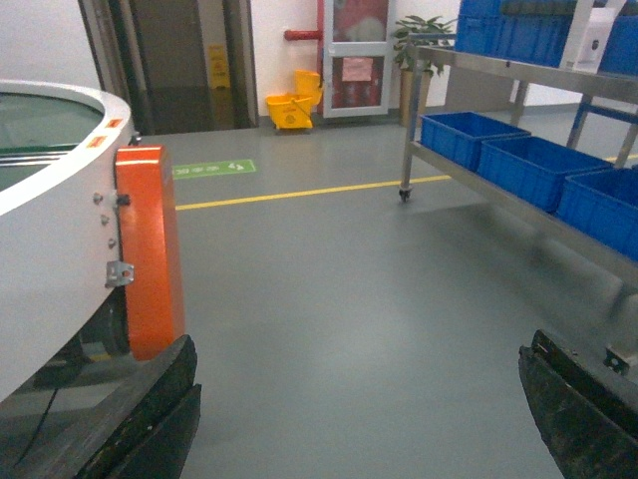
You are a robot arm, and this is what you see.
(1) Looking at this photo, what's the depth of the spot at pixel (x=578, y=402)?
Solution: about 8.2 centimeters
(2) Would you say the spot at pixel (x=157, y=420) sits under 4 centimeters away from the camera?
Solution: no
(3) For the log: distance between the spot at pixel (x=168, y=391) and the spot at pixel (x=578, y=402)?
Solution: about 8.4 centimeters
